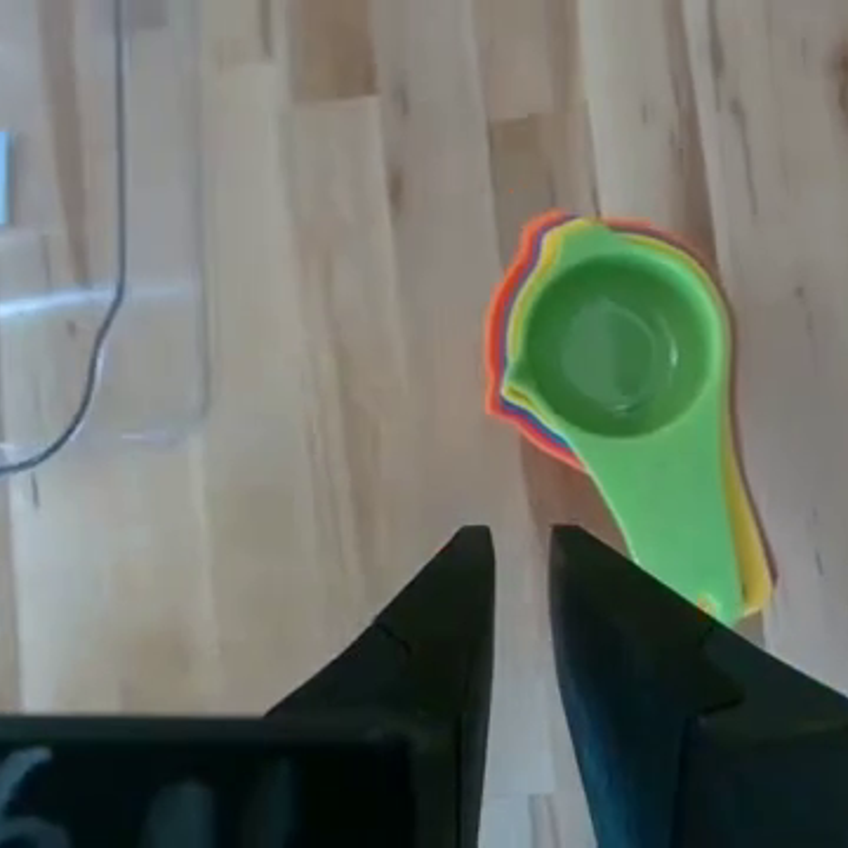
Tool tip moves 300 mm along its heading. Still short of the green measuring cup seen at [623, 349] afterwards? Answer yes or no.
no
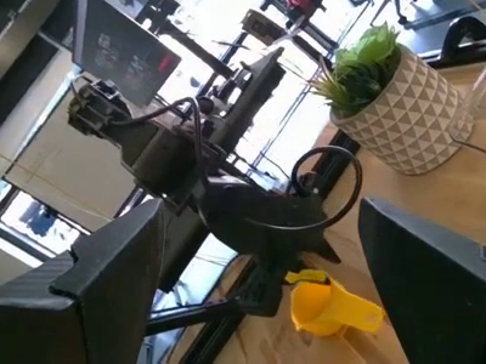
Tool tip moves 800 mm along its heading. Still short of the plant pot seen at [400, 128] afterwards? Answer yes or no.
no
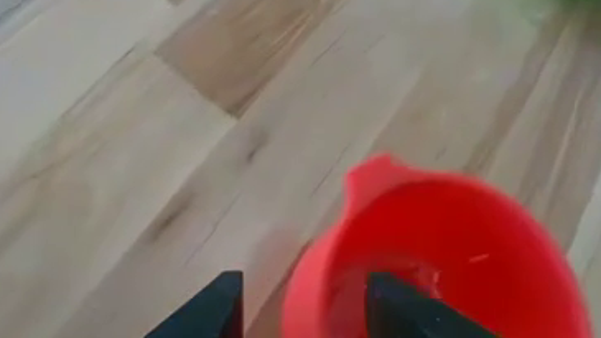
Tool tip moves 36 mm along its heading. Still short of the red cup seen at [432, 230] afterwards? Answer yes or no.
yes
